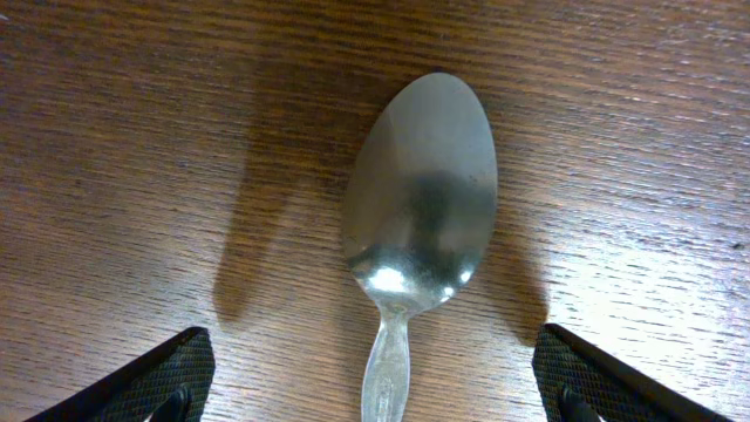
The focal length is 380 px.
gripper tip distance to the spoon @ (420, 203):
46mm
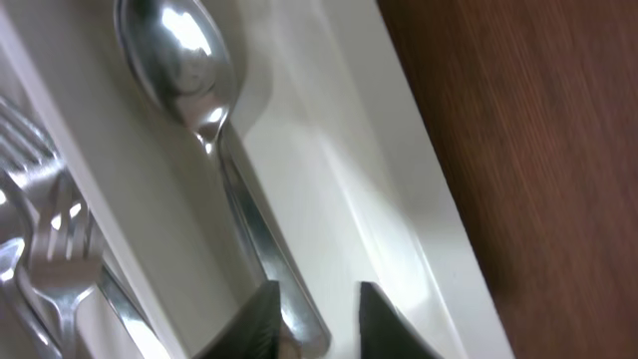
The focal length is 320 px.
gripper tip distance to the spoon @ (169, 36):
126mm
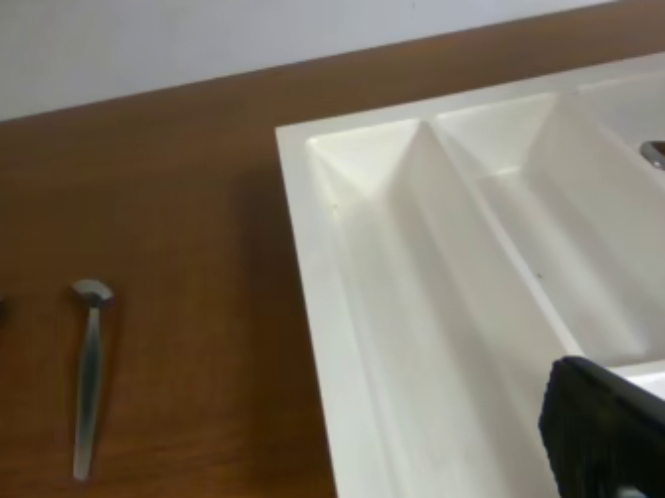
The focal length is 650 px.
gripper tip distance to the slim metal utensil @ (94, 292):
309mm
